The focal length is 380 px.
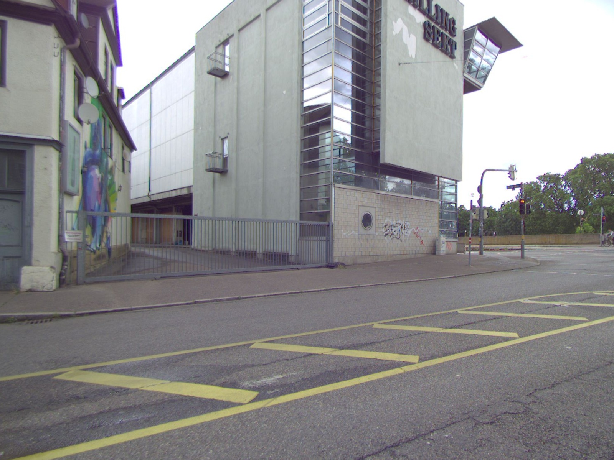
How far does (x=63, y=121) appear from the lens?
35.3 ft

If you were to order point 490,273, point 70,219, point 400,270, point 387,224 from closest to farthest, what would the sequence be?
point 70,219 → point 490,273 → point 400,270 → point 387,224

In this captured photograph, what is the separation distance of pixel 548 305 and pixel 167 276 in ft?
34.1

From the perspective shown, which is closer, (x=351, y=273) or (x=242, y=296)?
(x=242, y=296)

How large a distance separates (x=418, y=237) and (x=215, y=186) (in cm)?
1375

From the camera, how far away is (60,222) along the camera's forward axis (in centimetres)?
1076

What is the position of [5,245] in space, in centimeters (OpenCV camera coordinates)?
(-739, 36, 985)

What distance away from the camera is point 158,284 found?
1079 cm

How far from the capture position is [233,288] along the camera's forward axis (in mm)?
10374

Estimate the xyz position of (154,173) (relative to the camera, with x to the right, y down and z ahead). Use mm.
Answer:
(-14994, -5353, 38502)

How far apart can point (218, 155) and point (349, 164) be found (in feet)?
32.3

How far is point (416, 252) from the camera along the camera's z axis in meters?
22.2

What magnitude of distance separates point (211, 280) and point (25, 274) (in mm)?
4398

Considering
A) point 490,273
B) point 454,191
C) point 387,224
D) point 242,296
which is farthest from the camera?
point 454,191

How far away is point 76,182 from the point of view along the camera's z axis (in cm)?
1269

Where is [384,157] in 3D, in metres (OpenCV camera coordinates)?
(3.84, -3.43, 18.38)

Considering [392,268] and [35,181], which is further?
[392,268]

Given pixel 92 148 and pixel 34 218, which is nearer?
pixel 34 218

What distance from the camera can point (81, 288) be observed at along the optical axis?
32.5 feet

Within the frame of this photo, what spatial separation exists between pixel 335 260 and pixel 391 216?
544 centimetres

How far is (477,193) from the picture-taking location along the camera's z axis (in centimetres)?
2544

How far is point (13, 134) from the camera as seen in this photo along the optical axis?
9687 mm

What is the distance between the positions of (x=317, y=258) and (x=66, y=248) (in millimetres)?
9848
